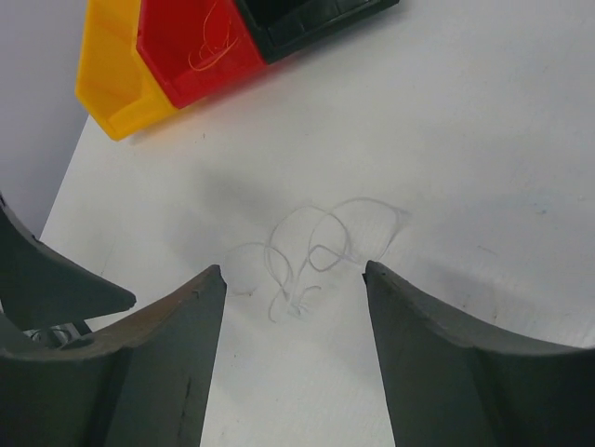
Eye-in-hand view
<question>How far left/right must the TCP travel to sit in line with the yellow bin at (x=118, y=90) (mm)?</question>
<answer>left by 225 mm</answer>
<question>How far away from the fingertips is the red bin at (x=195, y=44) (mm)?</question>
<answer>355 mm</answer>
